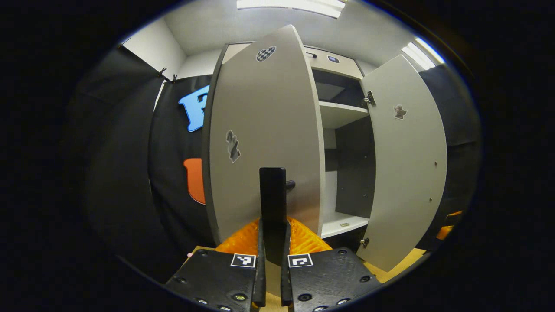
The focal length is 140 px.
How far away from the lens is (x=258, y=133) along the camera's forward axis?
18.1 centimetres

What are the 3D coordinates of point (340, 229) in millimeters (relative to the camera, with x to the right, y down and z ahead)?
(202, 262, 352)

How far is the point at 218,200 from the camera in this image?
246 mm

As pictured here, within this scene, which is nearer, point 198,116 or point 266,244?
point 266,244

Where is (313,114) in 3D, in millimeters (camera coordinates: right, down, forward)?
(39, -53, 139)

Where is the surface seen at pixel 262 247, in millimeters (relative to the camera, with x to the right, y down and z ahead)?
(-11, 75, 80)

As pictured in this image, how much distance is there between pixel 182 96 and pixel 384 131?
1052 mm

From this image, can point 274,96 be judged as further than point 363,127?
No

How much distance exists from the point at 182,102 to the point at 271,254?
93.9cm

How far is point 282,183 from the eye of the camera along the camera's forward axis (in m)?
0.115

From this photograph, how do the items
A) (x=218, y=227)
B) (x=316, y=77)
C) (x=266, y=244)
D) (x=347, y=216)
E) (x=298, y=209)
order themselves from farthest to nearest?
(x=347, y=216)
(x=316, y=77)
(x=218, y=227)
(x=298, y=209)
(x=266, y=244)

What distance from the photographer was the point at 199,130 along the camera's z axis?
0.663 metres

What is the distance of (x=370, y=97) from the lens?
1.072ft

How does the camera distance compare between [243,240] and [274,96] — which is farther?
[274,96]

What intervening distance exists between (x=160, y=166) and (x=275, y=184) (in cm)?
79.1

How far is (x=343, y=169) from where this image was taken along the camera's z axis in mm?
557

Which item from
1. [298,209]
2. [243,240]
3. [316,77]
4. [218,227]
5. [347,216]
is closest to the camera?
[243,240]

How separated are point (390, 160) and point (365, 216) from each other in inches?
9.97

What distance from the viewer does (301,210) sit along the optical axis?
0.140m

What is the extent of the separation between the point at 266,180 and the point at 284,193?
2.1 centimetres

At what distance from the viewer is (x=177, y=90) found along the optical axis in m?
0.638

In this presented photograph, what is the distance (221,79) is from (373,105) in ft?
1.454

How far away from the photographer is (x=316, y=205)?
132mm
